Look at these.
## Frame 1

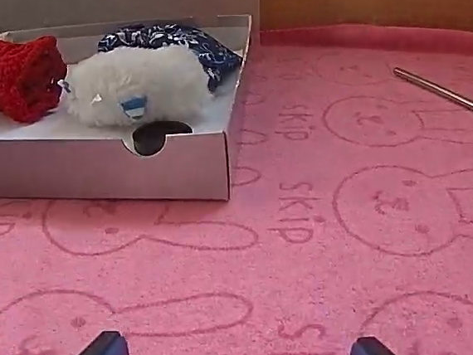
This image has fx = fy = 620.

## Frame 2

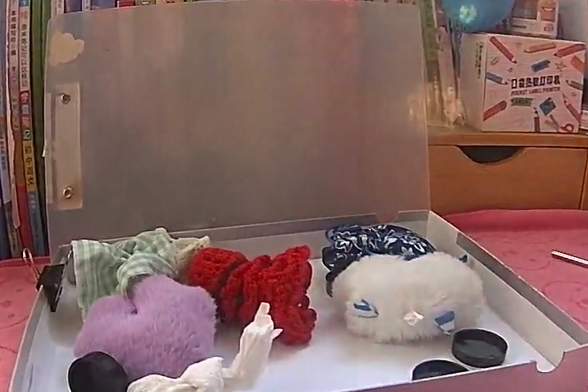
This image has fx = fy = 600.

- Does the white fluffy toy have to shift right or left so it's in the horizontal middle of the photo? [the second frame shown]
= left
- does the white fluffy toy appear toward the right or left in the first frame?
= left
